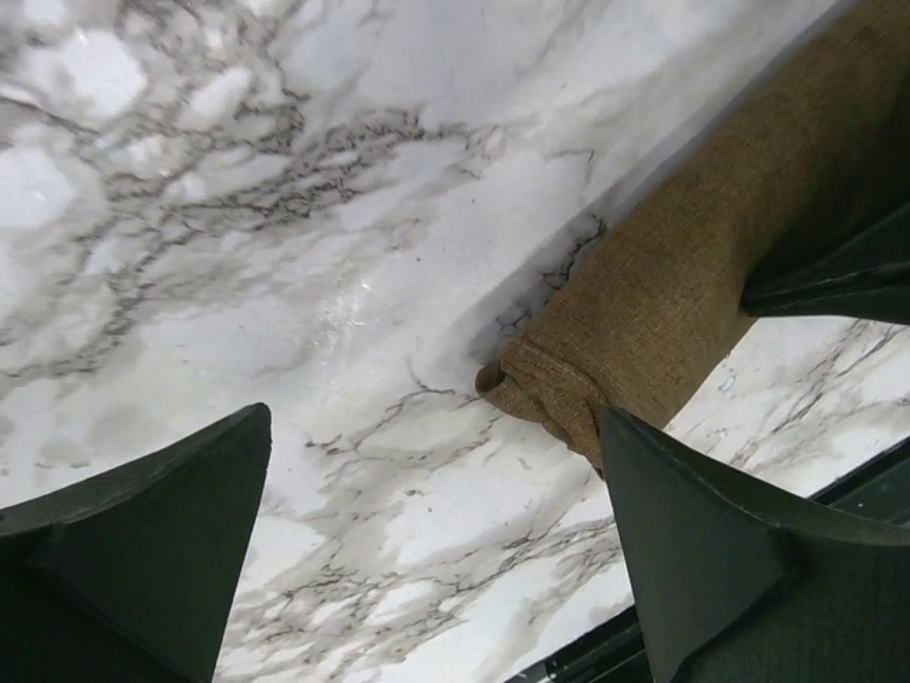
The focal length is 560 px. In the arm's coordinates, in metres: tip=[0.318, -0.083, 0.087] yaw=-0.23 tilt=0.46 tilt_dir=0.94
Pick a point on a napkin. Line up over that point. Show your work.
Napkin: at (569, 377)
Going straight down, the gripper lands at: (405, 316)
Offset right in the picture: about 0.055 m
Offset up in the picture: about -0.015 m
Picture right, in the arm's axes = (cos(yaw), sin(yaw)) = (cos(-0.23), sin(-0.23)) = (0.974, -0.228)
Picture up, in the arm's axes = (-sin(yaw), cos(yaw)) = (0.228, 0.974)
Move = offset right * picture right + offset up * picture up = 0.055 * (0.974, -0.228) + (-0.015) * (0.228, 0.974) = (0.050, -0.027) m
Target = tip + move = (0.318, -0.083) + (0.050, -0.027) = (0.368, -0.110) m
Distance to move = sqrt(0.050^2 + (-0.027)^2) = 0.057 m
Lined up before the move (within 0.02 m)? 0.057 >= 0.02, so no
